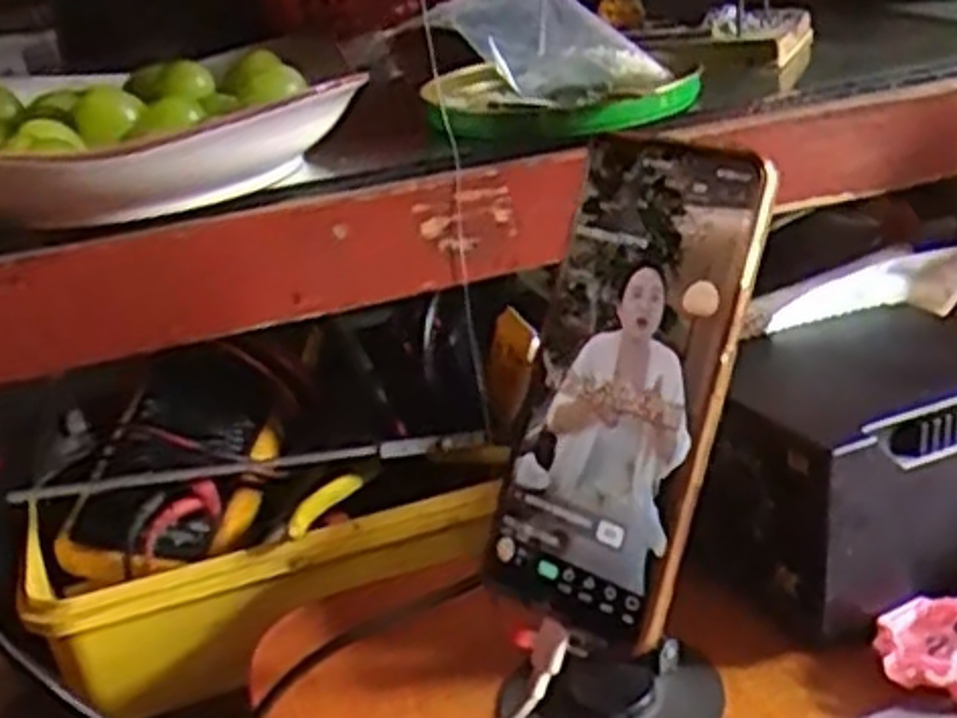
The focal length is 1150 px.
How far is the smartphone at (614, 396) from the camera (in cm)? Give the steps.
Edge pixels: (689, 141), (574, 657)
Real size across the view ≈ 17.7 cm
Size in the image = √((689 − 574)² + (657 − 141)²) = 529 px
Depth = focal length × real size ÷ size in the image = 1150 × 17.7 ÷ 529 = 38.5 cm
